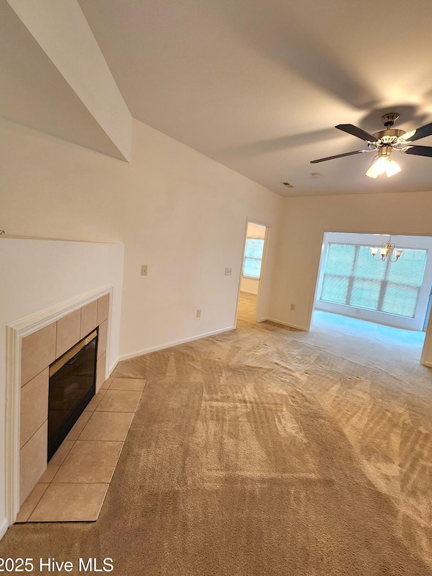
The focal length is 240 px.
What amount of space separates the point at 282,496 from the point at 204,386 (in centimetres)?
124

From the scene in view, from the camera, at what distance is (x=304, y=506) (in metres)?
1.48

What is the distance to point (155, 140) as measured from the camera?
2.72m

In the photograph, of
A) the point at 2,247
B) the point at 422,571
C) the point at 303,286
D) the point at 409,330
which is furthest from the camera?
the point at 409,330

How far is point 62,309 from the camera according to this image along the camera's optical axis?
1492 millimetres

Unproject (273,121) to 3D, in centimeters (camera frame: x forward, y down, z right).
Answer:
(221, -155, 53)

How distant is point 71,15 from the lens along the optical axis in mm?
1224

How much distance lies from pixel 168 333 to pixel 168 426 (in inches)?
60.7

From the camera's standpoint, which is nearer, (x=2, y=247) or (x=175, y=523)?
(x=2, y=247)

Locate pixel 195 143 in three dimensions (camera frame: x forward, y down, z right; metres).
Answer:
(2.92, -1.78, -0.25)

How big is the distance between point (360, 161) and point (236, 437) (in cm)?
317

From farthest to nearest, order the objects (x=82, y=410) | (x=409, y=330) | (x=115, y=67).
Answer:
(x=409, y=330)
(x=82, y=410)
(x=115, y=67)

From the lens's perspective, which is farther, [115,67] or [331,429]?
[331,429]

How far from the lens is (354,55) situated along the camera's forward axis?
142 centimetres

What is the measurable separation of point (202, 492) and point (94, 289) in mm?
1616

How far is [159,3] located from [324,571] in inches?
116

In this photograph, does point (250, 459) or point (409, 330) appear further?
point (409, 330)

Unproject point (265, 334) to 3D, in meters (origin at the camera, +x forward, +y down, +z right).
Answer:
(4.54, 0.86, 0.92)

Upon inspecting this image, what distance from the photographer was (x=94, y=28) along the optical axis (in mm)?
1416

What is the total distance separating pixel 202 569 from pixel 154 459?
658 millimetres

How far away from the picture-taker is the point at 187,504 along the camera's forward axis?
1417 millimetres

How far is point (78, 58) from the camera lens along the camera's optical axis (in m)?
1.34

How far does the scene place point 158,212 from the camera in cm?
292
